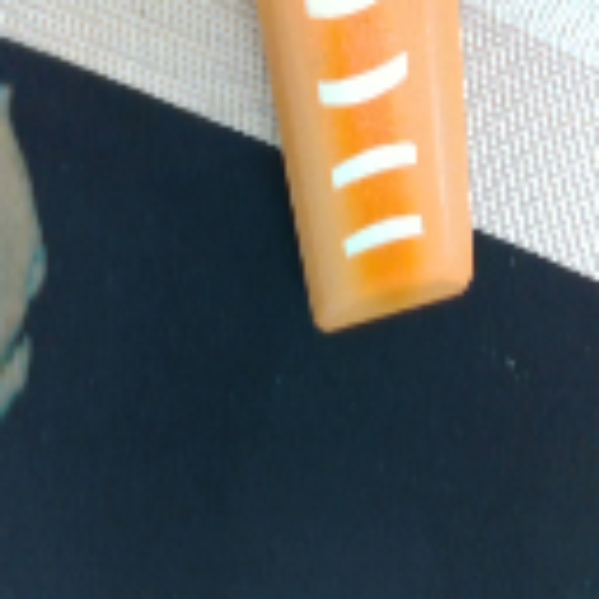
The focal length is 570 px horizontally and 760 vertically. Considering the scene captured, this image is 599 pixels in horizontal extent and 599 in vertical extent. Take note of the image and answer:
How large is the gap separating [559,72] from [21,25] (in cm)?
14.7

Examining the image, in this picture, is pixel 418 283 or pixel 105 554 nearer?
pixel 418 283

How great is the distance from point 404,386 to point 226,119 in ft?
0.289

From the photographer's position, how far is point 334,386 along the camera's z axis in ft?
0.633

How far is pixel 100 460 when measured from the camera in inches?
7.96

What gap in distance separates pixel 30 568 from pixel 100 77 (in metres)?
0.143

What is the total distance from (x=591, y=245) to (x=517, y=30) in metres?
0.057

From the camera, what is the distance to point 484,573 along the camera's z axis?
220 millimetres

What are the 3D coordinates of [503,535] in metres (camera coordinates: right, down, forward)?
(0.076, 0.065, 0.214)

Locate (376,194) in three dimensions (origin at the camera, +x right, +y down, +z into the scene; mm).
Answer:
(19, -21, 142)

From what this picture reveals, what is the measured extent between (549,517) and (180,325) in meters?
0.144

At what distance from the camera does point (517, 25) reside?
0.154m

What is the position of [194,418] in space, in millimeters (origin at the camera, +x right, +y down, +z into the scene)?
(-36, 30, 197)

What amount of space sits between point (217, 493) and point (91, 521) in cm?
4.7

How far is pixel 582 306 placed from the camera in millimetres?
185

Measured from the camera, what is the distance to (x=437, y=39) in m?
0.134

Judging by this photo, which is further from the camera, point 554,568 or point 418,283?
point 554,568

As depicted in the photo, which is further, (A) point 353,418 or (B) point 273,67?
(A) point 353,418

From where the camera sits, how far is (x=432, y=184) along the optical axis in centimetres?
14.3

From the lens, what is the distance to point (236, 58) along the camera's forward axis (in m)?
0.158

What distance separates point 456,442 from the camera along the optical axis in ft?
0.661
